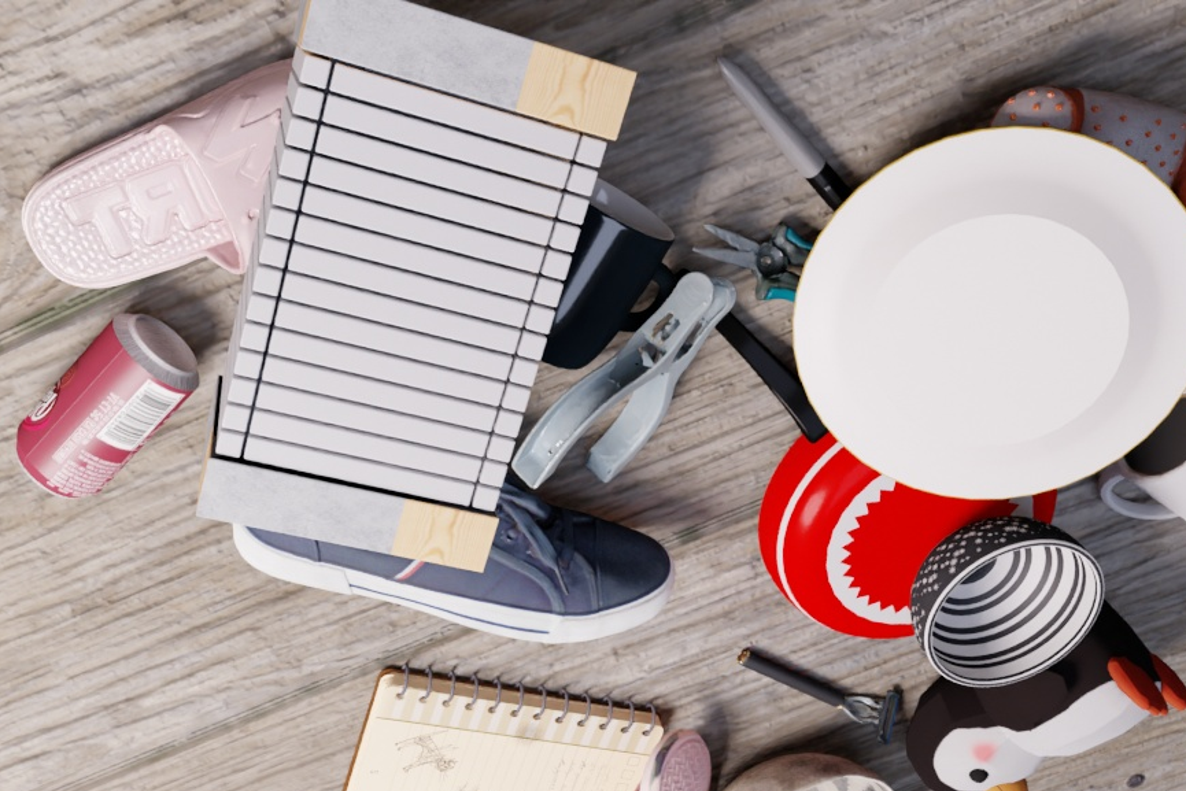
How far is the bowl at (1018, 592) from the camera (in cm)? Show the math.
Edge pixels: (909, 602), (1104, 602)
Real span across the view ≈ 12.9 cm
Apparent span = 1104 - 909 = 195 px
Focal length ≈ 1260 px
Distance from the camera = focal length * real span / apparent span = 1260 * 12.9 / 195 = 83.4 cm
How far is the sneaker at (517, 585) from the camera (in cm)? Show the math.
Edge pixels: (236, 527), (635, 627)
Real span across the view ≈ 26.3 cm
Apparent span = sqrt((635 - 236)^2 + (627 - 527)^2) = 411 px
Distance from the camera = focal length * real span / apparent span = 1260 * 26.3 / 411 = 80.6 cm
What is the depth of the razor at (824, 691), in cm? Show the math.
Edge pixels: (744, 647), (894, 730)
Real span across the view ≈ 13.3 cm
Apparent span = sqrt((894 - 744)^2 + (730 - 647)^2) = 171 px
Distance from the camera = focal length * real span / apparent span = 1260 * 13.3 / 171 = 98.0 cm
